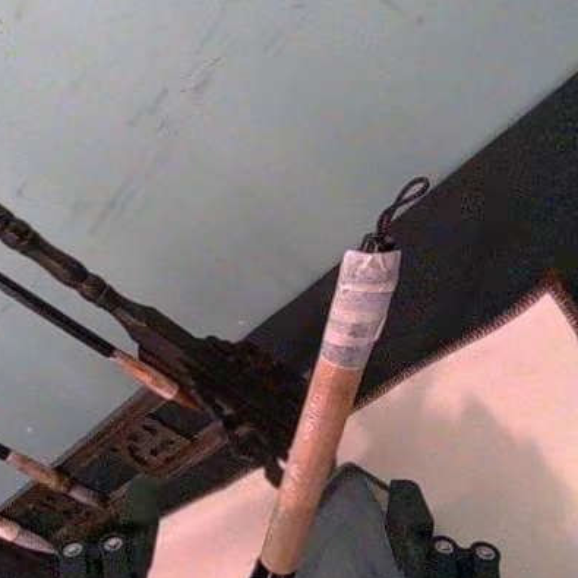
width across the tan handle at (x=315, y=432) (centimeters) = 1.3
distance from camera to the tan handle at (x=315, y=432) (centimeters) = 16.7
